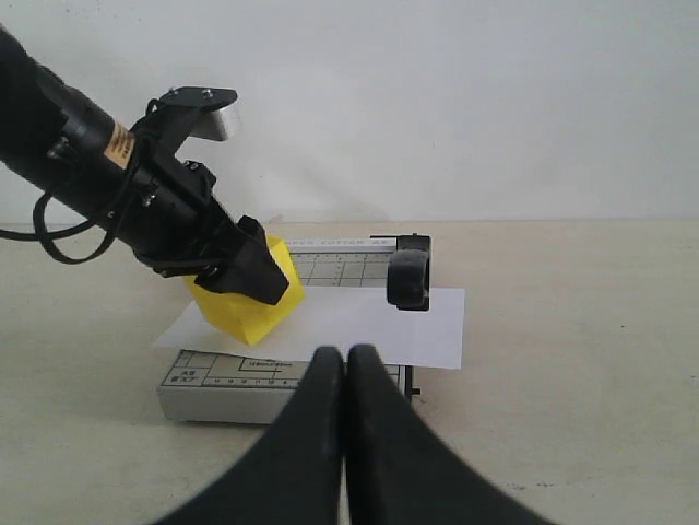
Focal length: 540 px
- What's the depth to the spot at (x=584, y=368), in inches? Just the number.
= 16.9
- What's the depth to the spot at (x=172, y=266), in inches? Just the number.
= 13.5
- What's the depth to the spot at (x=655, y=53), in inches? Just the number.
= 22.7
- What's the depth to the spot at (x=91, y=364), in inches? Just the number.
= 19.2
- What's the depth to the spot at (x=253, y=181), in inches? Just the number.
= 28.2
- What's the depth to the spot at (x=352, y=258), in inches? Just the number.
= 21.3
